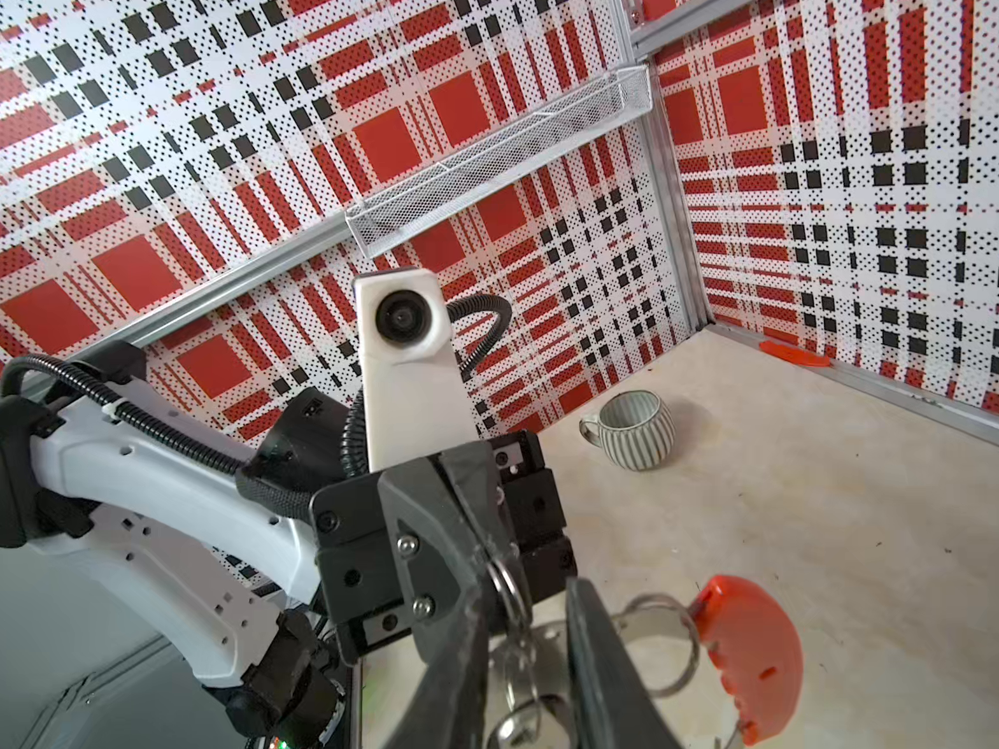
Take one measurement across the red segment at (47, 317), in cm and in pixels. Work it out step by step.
Real size: about 6.9 cm
Edge pixels: (28, 335), (71, 297)
Size in the image = sqrt((71 - 28)^2 + (335 - 297)^2) = 57 px
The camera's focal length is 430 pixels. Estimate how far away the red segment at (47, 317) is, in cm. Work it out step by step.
Distance from the camera = focal length * real size / size in the image = 430 * 6.9 / 57 = 52.1 cm
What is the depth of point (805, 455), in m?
0.506
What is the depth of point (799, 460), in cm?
50.5
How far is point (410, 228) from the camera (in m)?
0.574
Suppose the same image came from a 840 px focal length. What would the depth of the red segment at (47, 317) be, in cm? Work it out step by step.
Distance from the camera = focal length * real size / size in the image = 840 * 6.9 / 57 = 101.7 cm
